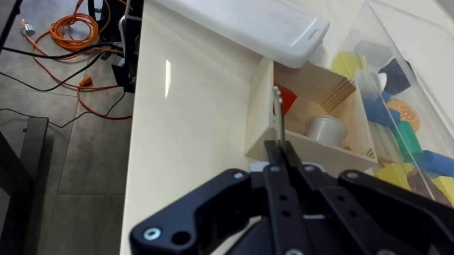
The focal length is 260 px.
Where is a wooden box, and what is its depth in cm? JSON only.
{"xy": [314, 82], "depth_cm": 36.1}
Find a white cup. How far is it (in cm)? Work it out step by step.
Position in the image: (327, 130)
Opposite edges: (309, 123), (346, 136)
Apparent size = √((346 - 309)² + (136 - 123)²) = 39 px
True size ≈ 4.5 cm
Depth = focal length × true size / apparent size = 260 × 4.5 / 39 = 30.0 cm
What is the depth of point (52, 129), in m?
1.086
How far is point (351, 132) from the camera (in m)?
0.325
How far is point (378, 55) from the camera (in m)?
0.361
